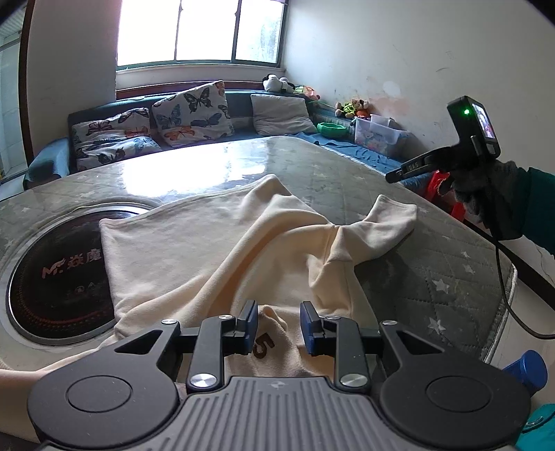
I want to know how far the spot at column 334, row 258 is from the camera. Tell me briefly.
Answer:
21 centimetres or so.
Which is the closer of the two, the spot at column 149, row 201 or the spot at column 143, row 141? Answer in a sentence.
Answer:
The spot at column 149, row 201 is closest.
how far between the spot at column 334, row 258 and the spot at column 149, row 201
Answer in a sentence.
Answer:
It's about 30 centimetres.
Tell me how far into the scene the spot at column 202, row 82 sits, measured from the camera. Answer in a sentence.
Answer:
That's 218 centimetres.
